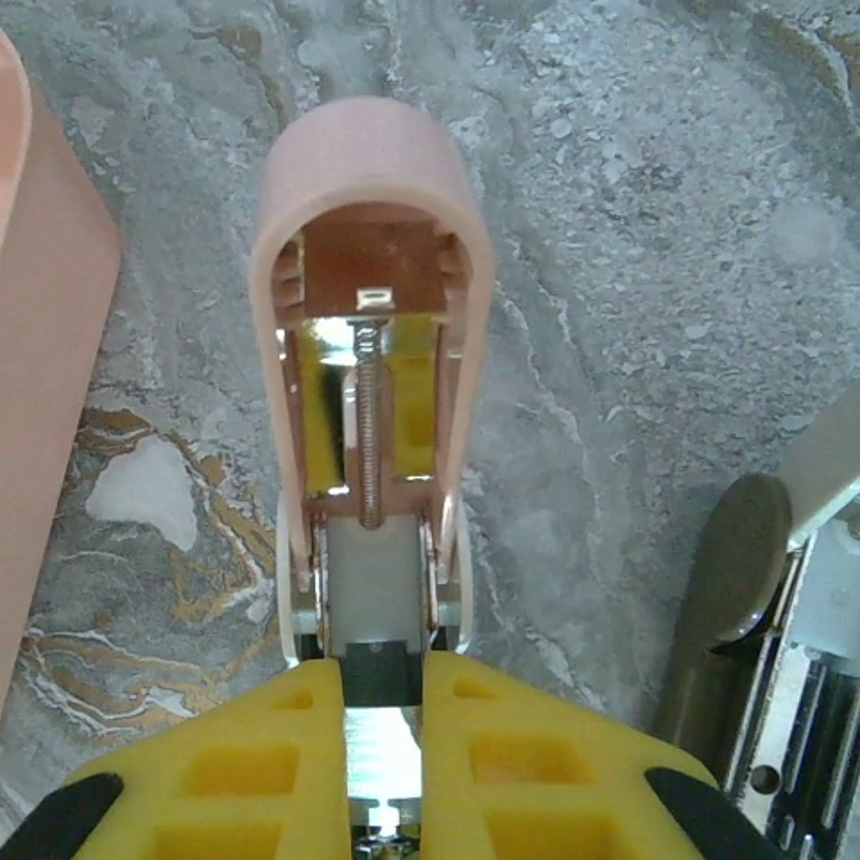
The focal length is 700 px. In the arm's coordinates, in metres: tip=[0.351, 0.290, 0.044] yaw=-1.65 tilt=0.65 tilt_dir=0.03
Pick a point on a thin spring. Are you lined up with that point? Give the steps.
Thin spring: pixel (369, 421)
Spot straight below the gripper: (384, 693)
Error right in the image ≈ 0.001 m
Error up in the image ≈ 0.033 m
Image right, in the arm's axes = (cos(yaw), sin(yaw)) = (cos(-1.65), sin(-1.65)) = (-0.079, -0.997)
Image up, in the arm's axes = (-sin(yaw), cos(yaw)) = (0.997, -0.079)
Move = error right · image right + error up · image up = 0.001 · (-0.079, -0.997) + 0.033 · (0.997, -0.079) = (0.033, -0.004) m
New position = tip + move = (0.351, 0.290) + (0.033, -0.004) = (0.384, 0.286) m
Length of the move = √(0.033² + (-0.004)²) = 0.033 m
Lined up (within 0.02 m)? 0.033 ≥ 0.02, so no
